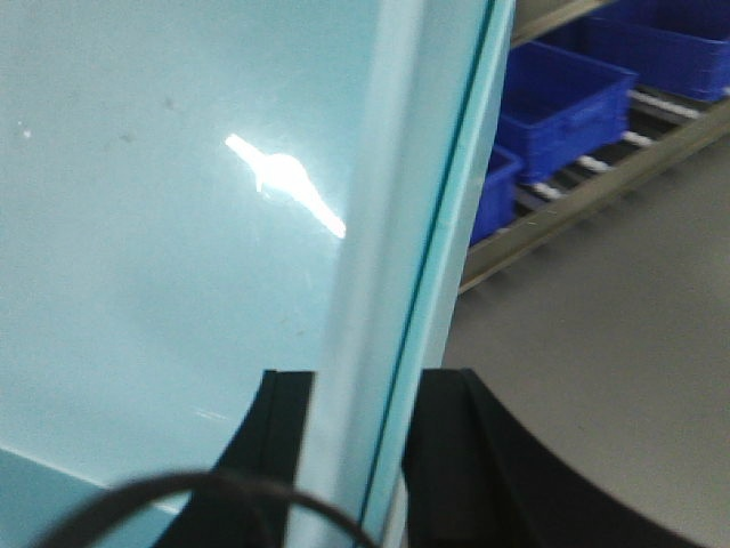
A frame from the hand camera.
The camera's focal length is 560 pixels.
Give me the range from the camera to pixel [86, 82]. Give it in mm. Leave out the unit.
213
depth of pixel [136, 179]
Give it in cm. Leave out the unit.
21.5
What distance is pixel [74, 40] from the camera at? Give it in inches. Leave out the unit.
8.3
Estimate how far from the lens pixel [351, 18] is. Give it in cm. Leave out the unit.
20.6
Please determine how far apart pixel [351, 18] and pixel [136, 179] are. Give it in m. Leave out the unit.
0.101
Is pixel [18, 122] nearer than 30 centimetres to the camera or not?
Yep.
